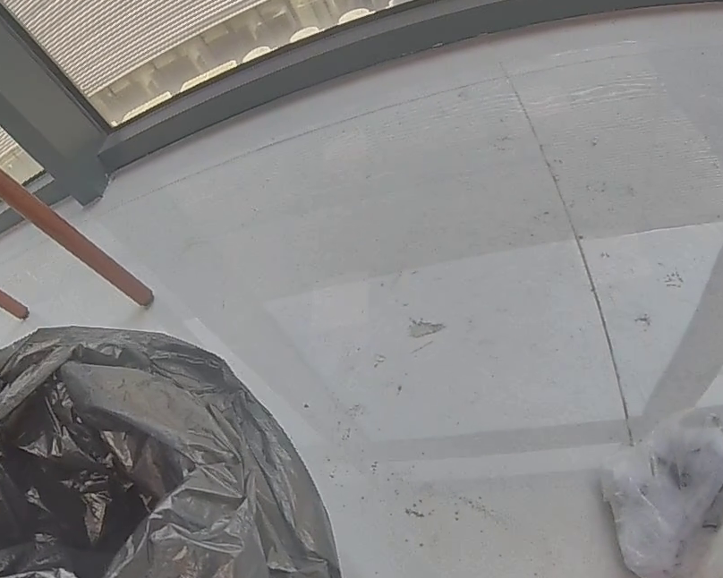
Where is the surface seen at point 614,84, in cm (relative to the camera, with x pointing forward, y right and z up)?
(57.3, 33.2, 27.0)

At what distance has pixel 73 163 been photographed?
798mm

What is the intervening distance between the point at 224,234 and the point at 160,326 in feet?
0.519

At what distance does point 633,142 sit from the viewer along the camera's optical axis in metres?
0.507

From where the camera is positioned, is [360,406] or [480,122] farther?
[480,122]

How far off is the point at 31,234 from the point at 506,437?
3.466ft

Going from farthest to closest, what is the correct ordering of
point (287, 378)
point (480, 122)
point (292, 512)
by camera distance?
1. point (480, 122)
2. point (287, 378)
3. point (292, 512)

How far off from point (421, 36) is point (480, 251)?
0.439 meters

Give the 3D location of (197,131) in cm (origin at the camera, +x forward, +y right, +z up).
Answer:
(84.6, -30.1, 31.2)

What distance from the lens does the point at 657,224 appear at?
17.20 inches

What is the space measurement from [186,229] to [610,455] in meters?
0.615

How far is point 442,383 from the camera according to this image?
0.406 m

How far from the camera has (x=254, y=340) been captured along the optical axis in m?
0.501

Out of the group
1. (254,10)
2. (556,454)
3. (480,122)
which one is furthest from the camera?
(254,10)

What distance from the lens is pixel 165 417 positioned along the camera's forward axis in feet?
0.498

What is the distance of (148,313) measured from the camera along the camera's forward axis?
1.944 feet

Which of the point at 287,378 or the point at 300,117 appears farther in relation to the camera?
the point at 300,117

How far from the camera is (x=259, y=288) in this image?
547mm

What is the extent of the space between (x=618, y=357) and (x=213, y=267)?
18.83 inches

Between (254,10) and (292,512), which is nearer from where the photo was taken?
(292,512)

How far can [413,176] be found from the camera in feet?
1.896

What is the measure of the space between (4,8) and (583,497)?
3.696ft

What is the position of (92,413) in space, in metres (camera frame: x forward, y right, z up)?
(0.164, -0.110, -0.049)
